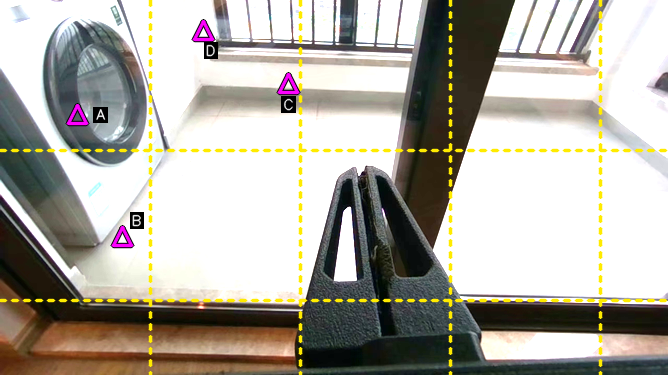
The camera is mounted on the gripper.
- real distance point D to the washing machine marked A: 1.2m
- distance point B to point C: 1.3m
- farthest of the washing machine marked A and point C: Point C
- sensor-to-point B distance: 1.3m
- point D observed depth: 2.0m
